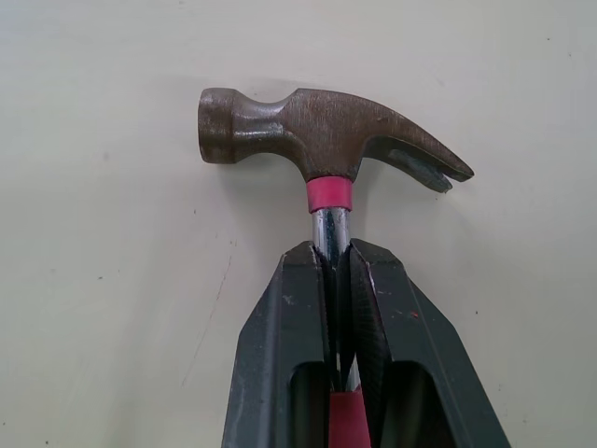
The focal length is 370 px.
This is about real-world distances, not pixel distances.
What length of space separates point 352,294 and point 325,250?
0.044 feet

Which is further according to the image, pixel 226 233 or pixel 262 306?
pixel 226 233

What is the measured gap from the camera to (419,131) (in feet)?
0.339

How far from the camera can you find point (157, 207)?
9.9cm

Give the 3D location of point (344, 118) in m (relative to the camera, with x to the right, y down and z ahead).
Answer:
(0.013, -0.030, 0.100)

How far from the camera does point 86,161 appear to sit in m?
0.099

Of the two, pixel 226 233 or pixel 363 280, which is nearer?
pixel 363 280

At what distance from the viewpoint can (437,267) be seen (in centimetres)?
10.1

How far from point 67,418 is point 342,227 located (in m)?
0.079

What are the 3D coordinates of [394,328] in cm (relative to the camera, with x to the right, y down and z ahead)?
(1.7, 1.7, 6.3)

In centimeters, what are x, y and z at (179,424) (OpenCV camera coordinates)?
(-2.8, 4.7, 8.8)

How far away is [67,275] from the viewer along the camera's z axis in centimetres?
9.2

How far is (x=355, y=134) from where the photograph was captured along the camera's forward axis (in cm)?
10.0

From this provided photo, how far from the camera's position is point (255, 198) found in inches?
4.08

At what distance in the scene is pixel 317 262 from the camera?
85mm

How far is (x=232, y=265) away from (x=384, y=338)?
0.162 feet

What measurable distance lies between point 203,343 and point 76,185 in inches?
2.10

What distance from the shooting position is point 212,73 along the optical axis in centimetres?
10.8

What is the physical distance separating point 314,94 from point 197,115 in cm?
3.2

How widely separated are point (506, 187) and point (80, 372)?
0.125 metres

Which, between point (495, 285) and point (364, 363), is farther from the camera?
point (495, 285)
